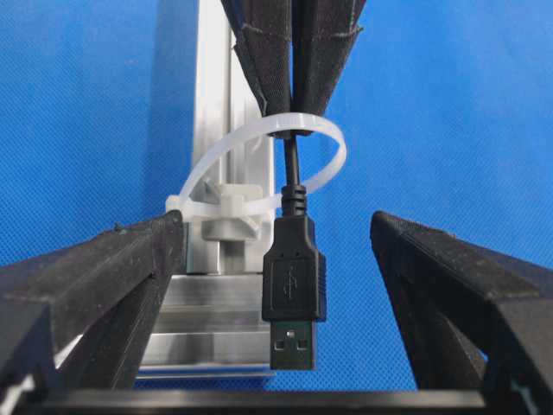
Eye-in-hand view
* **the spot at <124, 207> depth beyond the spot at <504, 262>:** 12 centimetres
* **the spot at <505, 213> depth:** 22 centimetres
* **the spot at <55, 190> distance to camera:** 21 centimetres
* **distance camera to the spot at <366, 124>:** 24 centimetres
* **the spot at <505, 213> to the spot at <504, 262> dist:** 14 centimetres
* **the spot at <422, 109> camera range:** 24 centimetres
